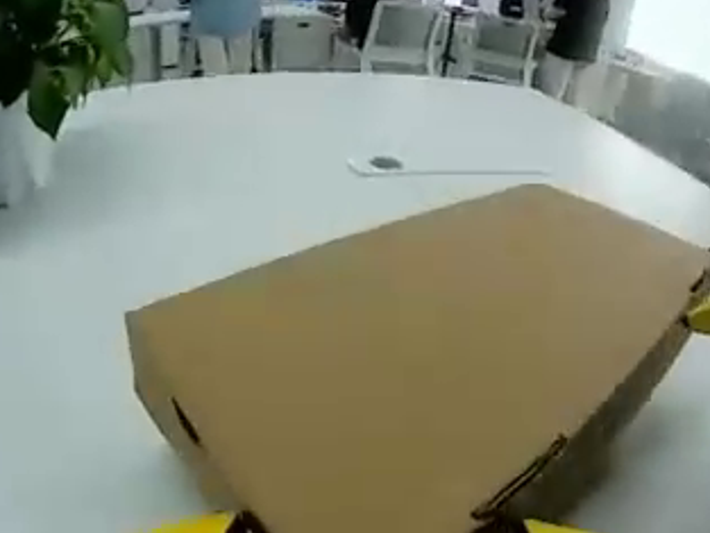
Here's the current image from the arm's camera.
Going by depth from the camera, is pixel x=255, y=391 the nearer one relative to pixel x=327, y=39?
Yes
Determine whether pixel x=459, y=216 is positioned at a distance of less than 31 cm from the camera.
Yes
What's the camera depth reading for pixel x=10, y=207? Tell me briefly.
Around 44.8 cm.
